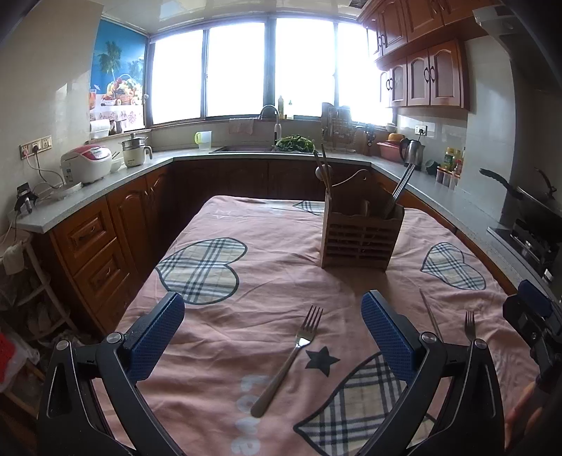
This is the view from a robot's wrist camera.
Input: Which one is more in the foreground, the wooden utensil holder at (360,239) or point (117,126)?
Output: the wooden utensil holder at (360,239)
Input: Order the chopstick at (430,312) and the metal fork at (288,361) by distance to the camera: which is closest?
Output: the metal fork
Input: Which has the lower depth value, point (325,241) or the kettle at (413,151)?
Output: point (325,241)
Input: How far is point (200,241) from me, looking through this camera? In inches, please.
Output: about 18.8 in
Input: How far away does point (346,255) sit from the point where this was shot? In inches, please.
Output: about 15.6 in
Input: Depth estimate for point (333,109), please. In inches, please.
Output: about 60.2 in
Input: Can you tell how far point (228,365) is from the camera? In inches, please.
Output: about 8.9 in
